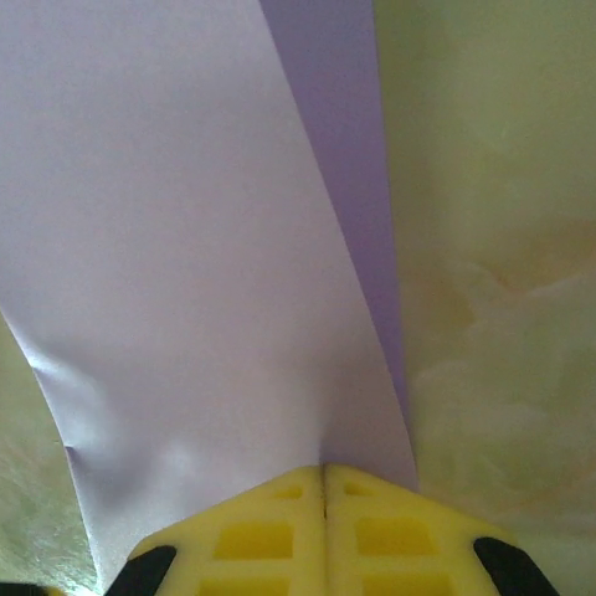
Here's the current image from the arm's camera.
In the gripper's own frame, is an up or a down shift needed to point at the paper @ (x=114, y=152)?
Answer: Up
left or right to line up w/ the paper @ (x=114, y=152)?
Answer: Left
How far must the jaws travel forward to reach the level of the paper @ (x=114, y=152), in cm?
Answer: Approximately 3.1 cm
